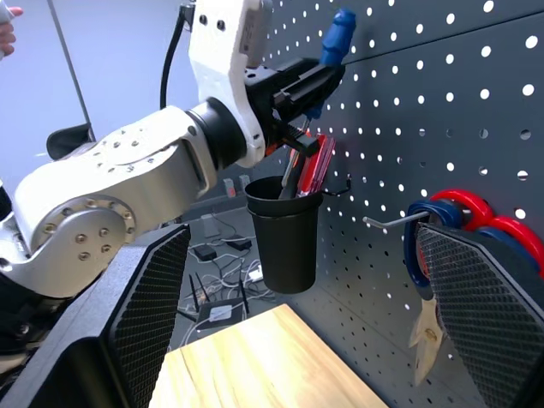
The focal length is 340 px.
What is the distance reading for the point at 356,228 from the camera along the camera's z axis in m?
0.35

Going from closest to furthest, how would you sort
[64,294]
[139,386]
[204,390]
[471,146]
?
[139,386] < [64,294] < [471,146] < [204,390]

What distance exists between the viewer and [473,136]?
0.20 m

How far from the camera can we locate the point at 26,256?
0.552 feet

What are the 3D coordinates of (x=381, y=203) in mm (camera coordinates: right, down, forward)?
(98, 0, 301)

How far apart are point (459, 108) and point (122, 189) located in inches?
7.95

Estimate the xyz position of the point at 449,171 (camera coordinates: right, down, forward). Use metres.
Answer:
(0.119, -0.022, 0.226)

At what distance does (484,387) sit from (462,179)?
0.17 metres

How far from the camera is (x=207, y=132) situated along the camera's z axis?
0.683 ft

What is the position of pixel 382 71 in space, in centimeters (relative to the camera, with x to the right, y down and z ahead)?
(8.5, -10.2, 25.8)

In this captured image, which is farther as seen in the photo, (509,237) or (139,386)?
(509,237)

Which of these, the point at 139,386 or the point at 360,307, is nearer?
the point at 139,386

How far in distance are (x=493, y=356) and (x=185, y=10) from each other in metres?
0.23

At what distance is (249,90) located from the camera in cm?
22.1

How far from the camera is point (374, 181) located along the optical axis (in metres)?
0.30

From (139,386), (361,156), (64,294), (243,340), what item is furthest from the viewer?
(243,340)

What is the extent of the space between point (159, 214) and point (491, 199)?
19.8 centimetres

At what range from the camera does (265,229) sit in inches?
13.93

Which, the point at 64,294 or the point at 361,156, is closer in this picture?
the point at 64,294

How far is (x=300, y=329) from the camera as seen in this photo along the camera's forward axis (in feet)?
1.83

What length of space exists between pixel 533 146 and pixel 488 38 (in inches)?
2.48

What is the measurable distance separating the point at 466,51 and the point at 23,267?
0.27 metres

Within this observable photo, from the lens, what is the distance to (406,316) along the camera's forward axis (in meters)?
0.32
